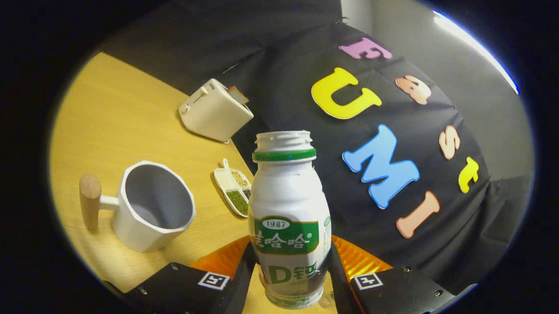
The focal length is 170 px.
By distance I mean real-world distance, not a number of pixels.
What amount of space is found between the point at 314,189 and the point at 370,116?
80.7cm

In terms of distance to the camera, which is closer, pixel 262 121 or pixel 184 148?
pixel 184 148

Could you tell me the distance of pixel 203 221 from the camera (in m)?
0.27

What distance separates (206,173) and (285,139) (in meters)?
0.40

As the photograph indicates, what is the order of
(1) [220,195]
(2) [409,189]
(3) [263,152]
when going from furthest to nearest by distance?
(2) [409,189], (1) [220,195], (3) [263,152]

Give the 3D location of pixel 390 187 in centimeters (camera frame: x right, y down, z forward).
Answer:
(50.5, 15.2, 62.5)

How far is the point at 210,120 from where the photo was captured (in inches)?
20.94

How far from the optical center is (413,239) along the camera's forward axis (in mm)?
519

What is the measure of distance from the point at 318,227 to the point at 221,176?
40.2 centimetres

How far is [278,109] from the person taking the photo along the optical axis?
873mm

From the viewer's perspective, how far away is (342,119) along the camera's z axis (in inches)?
29.98

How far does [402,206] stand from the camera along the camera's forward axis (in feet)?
1.93

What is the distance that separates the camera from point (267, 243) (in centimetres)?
8.6

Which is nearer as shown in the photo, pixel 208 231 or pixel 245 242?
pixel 245 242

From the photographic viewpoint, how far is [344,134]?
2.433ft

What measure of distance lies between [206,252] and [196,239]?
0.03 meters

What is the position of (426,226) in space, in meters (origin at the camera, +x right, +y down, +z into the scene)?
(0.733, 0.381, 0.510)

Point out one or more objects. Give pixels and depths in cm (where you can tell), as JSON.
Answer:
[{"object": "orange ridged coaster", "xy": [361, 259], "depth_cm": 7.9}, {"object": "small white divided dish", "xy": [234, 186], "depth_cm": 45.6}, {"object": "white juice bottle", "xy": [290, 211], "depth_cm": 8.4}, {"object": "white faceted cup", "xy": [153, 206]}, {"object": "white toaster", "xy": [213, 110], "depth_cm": 50.4}, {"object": "wooden table", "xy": [111, 119]}]
